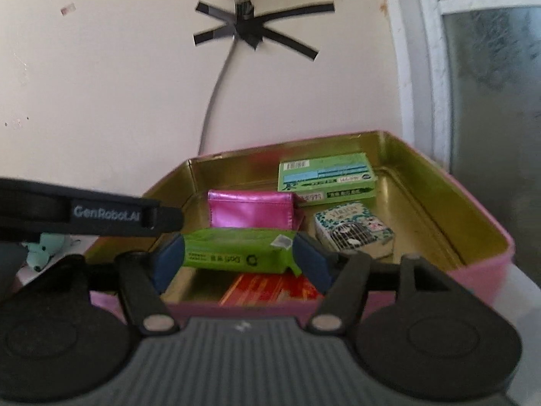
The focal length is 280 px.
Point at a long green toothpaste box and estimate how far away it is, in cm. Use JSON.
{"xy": [334, 179], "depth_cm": 32.1}
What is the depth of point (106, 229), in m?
0.098
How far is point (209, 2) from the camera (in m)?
0.375
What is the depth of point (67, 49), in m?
0.393
